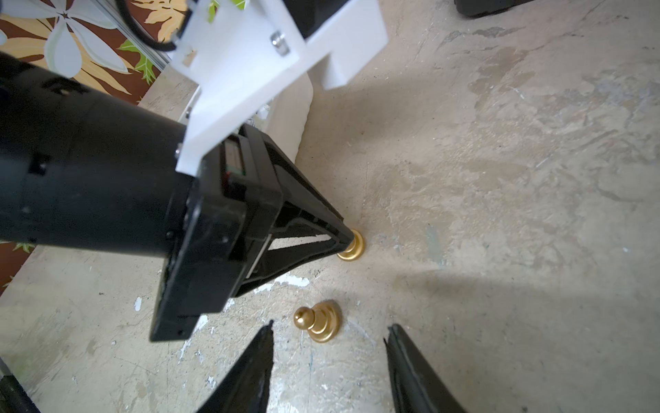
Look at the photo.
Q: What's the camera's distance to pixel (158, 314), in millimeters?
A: Roughly 80 millimeters from the viewpoint.
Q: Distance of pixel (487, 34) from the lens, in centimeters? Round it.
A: 24 centimeters or so.
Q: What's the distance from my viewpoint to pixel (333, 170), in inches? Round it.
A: About 9 inches from the camera.
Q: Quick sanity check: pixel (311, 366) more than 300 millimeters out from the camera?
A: nope
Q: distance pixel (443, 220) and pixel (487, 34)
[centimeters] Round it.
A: The distance is about 20 centimeters.
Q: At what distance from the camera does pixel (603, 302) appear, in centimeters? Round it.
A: Roughly 12 centimeters from the viewpoint.
